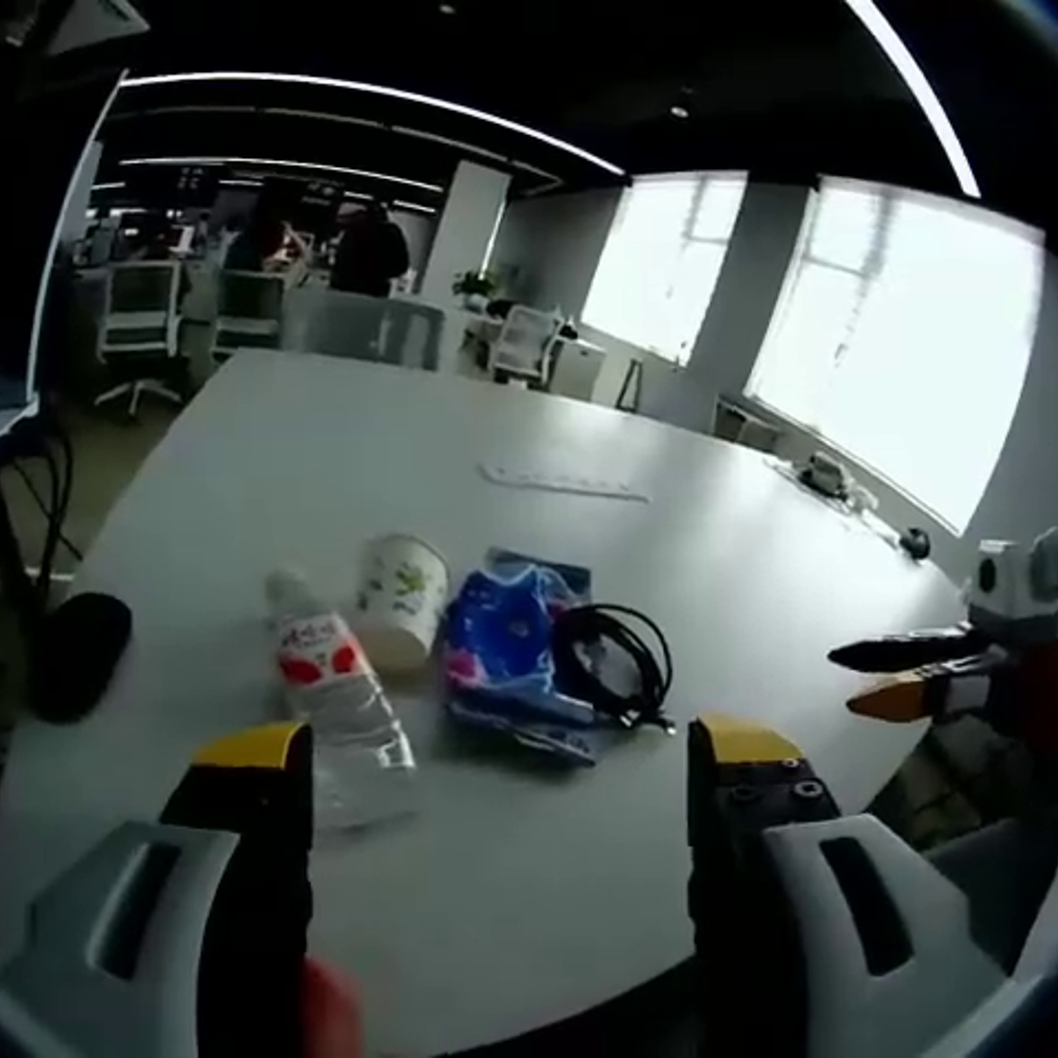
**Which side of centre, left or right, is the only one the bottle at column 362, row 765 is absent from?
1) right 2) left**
1

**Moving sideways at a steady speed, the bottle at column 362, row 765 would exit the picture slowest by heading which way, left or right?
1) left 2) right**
2

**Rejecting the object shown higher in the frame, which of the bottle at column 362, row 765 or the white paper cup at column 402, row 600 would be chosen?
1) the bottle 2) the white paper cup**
1

